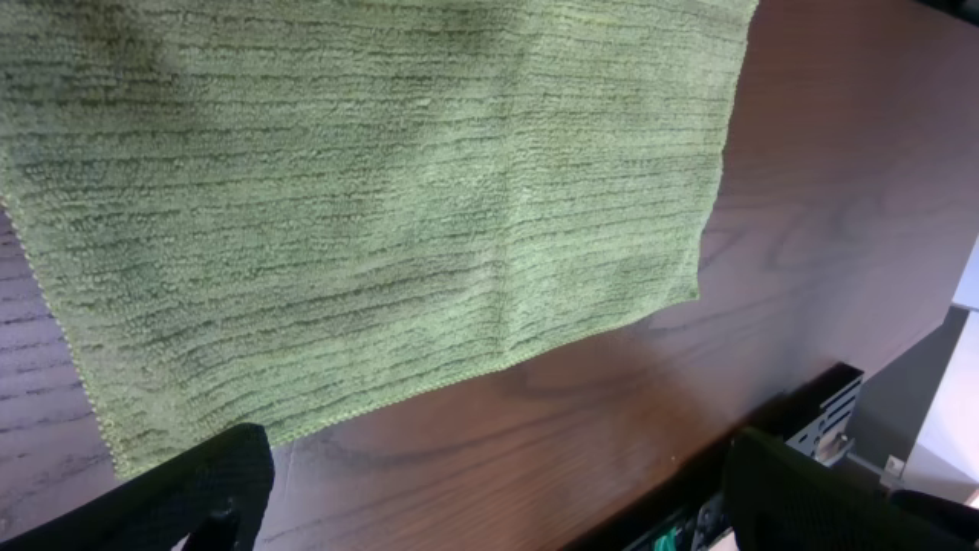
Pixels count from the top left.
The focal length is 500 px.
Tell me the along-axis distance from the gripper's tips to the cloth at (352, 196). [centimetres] about 9.9cm
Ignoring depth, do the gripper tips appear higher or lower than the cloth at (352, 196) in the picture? lower
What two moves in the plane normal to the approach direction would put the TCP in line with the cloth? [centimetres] left: 4.9cm / up: 2.0cm
